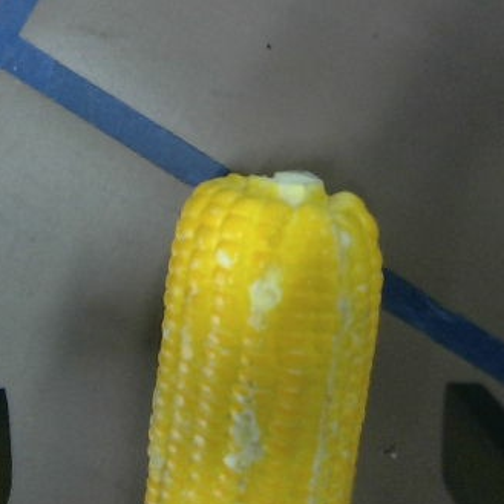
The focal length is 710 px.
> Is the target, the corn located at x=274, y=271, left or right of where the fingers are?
right
